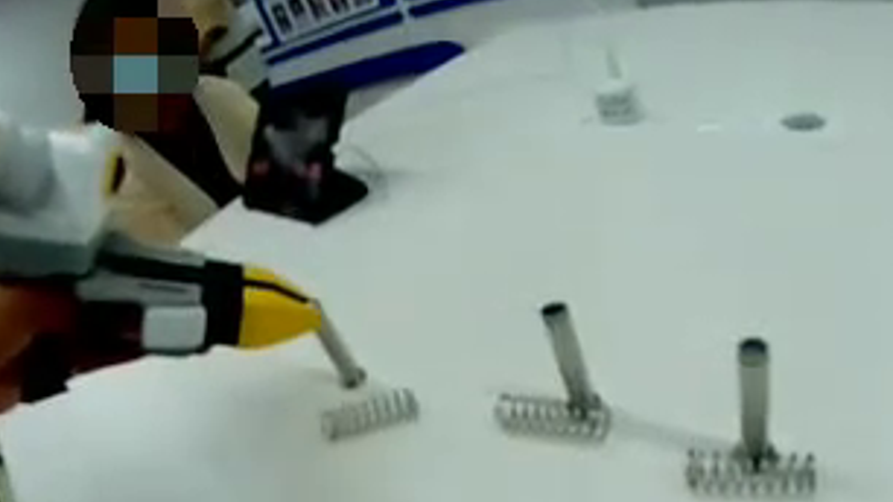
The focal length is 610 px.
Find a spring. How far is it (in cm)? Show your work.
Position in the image: (535, 415)
Edge pixels: (494, 410), (607, 424)
Span in the image = sqrt((607 - 494)^2 + (424 - 410)^2) = 114 px
True span: about 5.4 cm
Distance = focal length * true span / span in the image = 610 * 5.4 / 114 = 28.9 cm
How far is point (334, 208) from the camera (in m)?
0.591
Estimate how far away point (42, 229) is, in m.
0.219
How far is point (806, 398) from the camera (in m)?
0.233
